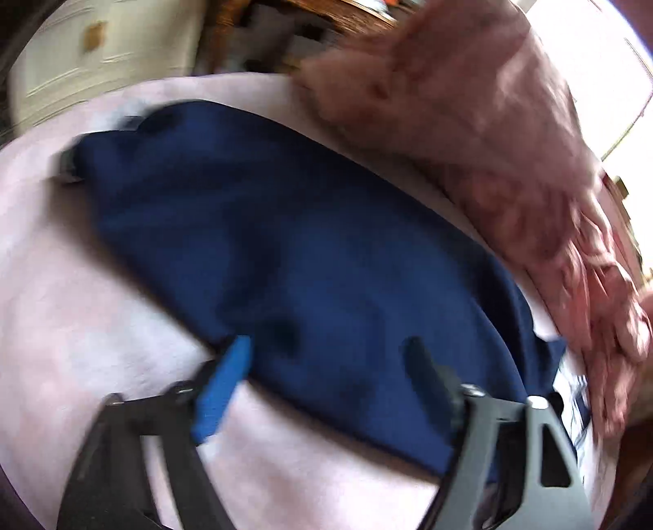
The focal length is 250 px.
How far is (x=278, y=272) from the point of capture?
112 mm

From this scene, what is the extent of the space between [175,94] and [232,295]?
0.754 ft

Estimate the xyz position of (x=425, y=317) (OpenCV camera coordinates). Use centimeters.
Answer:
(6.2, 2.8, 14.3)

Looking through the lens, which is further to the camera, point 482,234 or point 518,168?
point 482,234

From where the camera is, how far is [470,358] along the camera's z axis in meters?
0.147

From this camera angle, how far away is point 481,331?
0.163m

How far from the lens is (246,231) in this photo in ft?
0.379

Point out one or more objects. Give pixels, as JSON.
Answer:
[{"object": "wooden table", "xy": [334, 12]}]

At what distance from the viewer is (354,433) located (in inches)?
3.86

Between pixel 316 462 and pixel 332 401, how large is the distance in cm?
3.2

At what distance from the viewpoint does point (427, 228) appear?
0.623ft

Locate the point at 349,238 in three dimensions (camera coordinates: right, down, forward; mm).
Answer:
(14, -19, 143)

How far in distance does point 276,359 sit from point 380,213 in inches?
4.75

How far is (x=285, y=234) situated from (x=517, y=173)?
0.273m

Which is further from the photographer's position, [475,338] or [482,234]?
[482,234]

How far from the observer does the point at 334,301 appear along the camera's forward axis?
4.67 inches

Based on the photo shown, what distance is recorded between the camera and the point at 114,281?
8.6 centimetres

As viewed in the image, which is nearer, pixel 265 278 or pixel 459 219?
pixel 265 278
